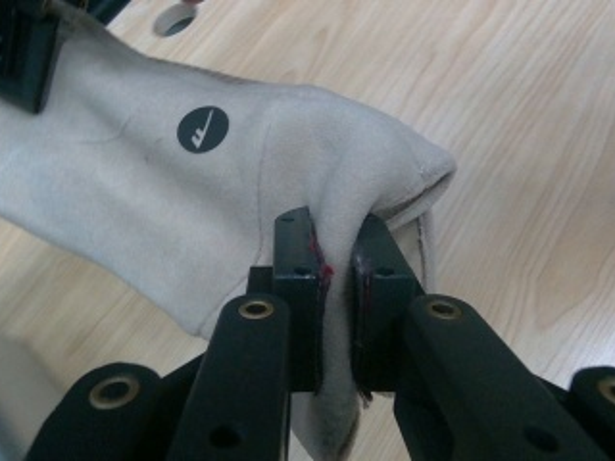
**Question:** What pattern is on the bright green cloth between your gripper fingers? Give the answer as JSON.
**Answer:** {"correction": "The cloth between my gripper fingers is light grey, not bright green, and looks plain apart from a logo."}

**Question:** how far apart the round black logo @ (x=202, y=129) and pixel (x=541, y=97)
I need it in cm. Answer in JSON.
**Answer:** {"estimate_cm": 21.8}

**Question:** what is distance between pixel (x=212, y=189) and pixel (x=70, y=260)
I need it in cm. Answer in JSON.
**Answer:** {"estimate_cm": 23.0}

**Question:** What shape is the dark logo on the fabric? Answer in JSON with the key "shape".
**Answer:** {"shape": "circle"}

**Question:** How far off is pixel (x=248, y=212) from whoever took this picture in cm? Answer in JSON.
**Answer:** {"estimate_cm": 12.2}

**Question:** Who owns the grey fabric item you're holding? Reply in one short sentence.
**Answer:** I can't tell from the photo who owns it.

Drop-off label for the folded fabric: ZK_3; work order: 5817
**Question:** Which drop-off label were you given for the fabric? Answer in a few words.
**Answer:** Label ZK_3

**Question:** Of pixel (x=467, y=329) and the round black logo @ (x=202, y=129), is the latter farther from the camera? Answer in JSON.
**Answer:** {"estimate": true}

